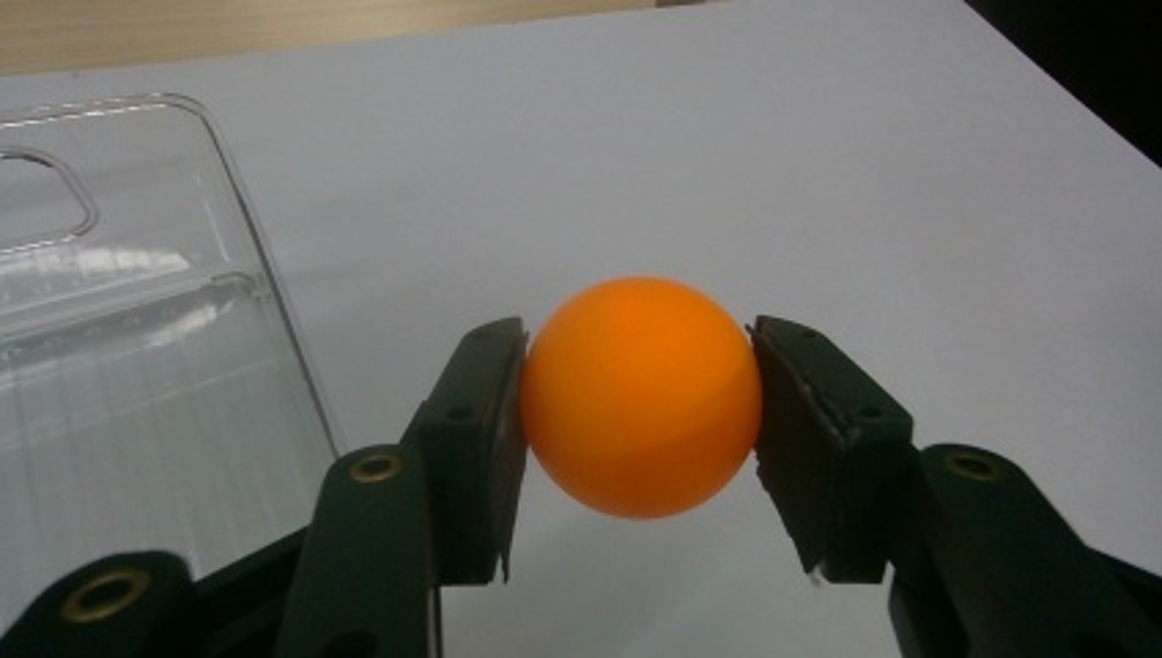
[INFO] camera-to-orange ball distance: 7.5 centimetres
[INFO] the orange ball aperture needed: 3.4 centimetres
